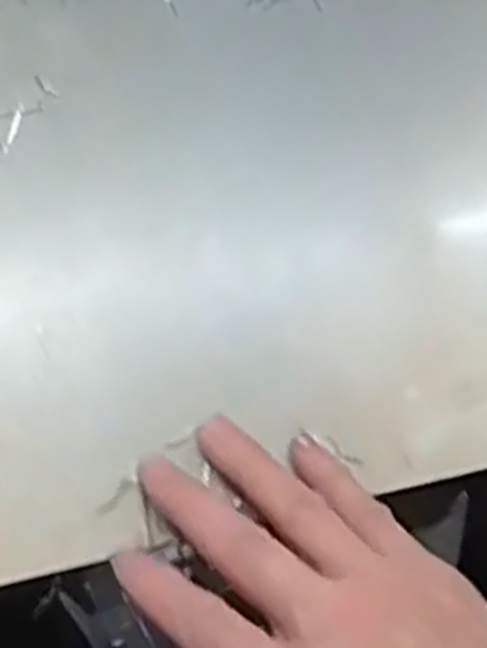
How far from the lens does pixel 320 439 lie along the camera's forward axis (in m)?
0.358

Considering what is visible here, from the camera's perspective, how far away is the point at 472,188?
40.2 centimetres

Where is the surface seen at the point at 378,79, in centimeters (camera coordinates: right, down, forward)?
(6.0, -11.0, 42.2)

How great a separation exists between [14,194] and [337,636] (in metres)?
0.209

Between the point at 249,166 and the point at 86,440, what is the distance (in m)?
0.131

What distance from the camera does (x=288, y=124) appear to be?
40.7 centimetres

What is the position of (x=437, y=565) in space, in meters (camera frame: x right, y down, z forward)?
(0.062, 0.076, 0.318)

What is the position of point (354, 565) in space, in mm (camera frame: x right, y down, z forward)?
(35, 74, 311)

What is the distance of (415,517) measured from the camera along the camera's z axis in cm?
36.1

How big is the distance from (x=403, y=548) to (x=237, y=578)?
0.055 m

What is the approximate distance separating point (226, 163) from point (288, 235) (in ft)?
0.135

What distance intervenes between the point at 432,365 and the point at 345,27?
0.535 feet

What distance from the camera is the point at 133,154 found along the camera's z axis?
0.395 meters

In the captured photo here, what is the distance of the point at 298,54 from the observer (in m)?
0.422

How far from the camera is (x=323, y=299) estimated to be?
15.06 inches

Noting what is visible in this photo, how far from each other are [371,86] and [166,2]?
10.1 centimetres

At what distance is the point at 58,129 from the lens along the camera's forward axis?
39.9 centimetres

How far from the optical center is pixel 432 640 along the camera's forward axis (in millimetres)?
287
